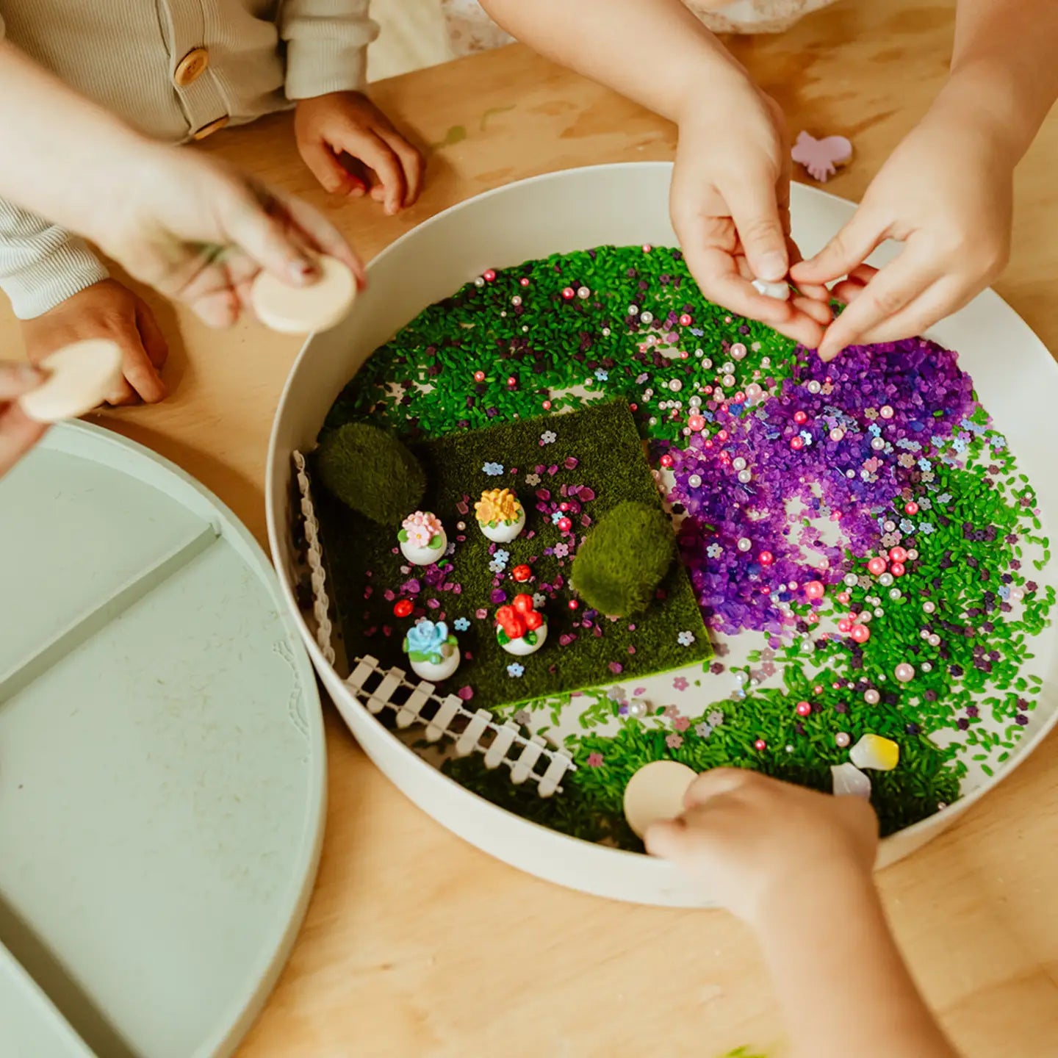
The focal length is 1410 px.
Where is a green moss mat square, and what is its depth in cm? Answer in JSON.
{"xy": [472, 585], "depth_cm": 66.0}
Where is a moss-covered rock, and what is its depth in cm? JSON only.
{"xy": [624, 560], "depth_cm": 62.8}
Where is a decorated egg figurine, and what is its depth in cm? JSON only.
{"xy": [432, 651], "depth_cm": 62.3}
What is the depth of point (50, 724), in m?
0.617
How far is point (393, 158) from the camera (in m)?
0.749
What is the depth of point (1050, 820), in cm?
59.4
